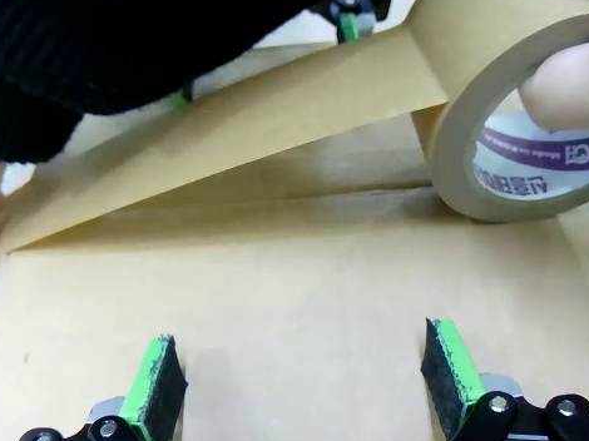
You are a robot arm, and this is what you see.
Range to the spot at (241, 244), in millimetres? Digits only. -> 179
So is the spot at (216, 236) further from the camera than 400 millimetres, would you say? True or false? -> False.
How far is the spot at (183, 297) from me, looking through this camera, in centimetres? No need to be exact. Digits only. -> 17
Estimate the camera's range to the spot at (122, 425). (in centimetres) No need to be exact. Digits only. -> 9
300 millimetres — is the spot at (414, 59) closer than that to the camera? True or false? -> True.
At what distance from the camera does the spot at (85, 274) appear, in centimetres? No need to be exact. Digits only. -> 17
